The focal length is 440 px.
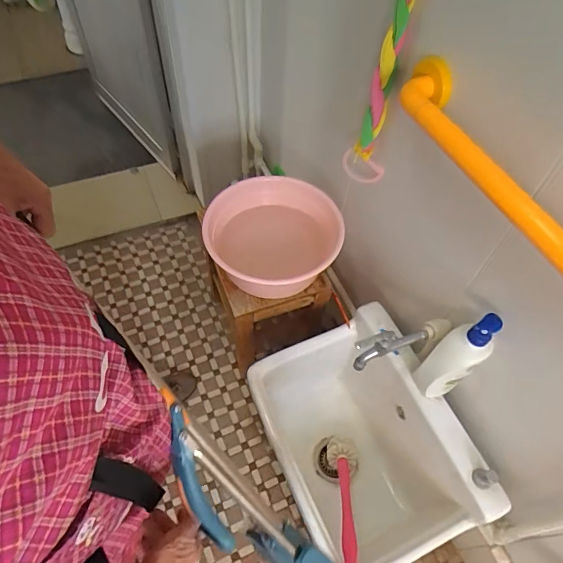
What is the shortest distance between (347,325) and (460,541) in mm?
672

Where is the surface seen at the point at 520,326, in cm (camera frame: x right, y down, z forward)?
(40.6, 7.6, 75.2)

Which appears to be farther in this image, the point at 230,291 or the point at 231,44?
the point at 231,44

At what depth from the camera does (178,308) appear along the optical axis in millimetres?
1605

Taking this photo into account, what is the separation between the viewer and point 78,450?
0.862ft

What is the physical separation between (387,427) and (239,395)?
0.51 m

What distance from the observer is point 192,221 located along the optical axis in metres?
1.84

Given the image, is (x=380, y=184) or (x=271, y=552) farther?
(x=380, y=184)

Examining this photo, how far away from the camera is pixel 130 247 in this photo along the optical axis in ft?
5.73

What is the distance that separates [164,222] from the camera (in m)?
1.87

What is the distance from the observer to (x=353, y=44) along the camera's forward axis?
3.318 ft

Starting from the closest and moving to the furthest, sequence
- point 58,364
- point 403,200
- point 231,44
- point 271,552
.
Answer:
point 58,364 → point 271,552 → point 403,200 → point 231,44

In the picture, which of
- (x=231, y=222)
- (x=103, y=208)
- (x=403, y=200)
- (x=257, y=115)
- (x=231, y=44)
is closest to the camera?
(x=403, y=200)

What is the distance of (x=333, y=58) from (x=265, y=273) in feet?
1.91

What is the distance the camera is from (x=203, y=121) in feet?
4.92

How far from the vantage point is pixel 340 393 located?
1.24m

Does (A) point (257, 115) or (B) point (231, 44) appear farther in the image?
(A) point (257, 115)

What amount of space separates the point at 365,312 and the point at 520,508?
19.58 inches

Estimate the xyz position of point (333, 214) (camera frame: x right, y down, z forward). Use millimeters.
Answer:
(131, -167, 1109)

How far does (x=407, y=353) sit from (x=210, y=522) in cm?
58.5

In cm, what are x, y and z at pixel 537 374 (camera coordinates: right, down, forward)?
(44.1, 16.0, 76.0)

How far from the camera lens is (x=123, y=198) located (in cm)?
198.6

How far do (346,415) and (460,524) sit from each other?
1.370 ft
